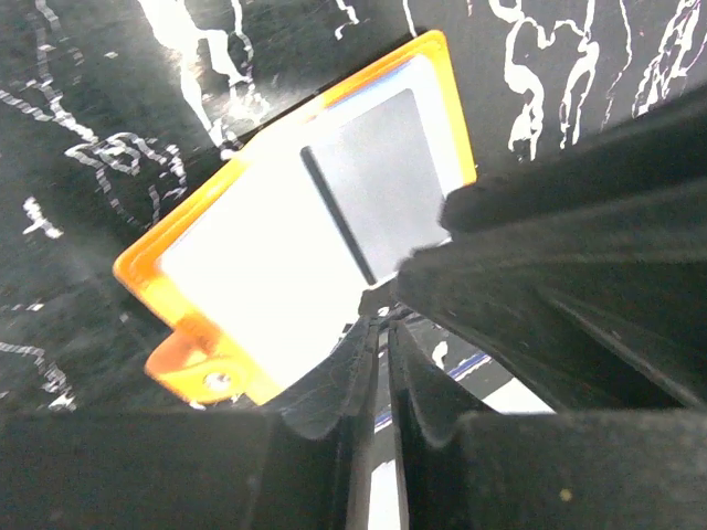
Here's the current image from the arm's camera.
| farther target (the point at 378,187, the point at 53,190) | The point at 378,187 |
| estimated 3D distance, the point at 700,205 to the point at 53,190 | 184 mm |
| camera depth of the point at 107,233 | 184 mm |
| foreground pick, the point at 678,292 vs the point at 544,183 | The point at 678,292 |
| range to the point at 700,205 | 66 mm |
| Euclidean distance the point at 107,233 to the point at 678,292 | 182 mm |
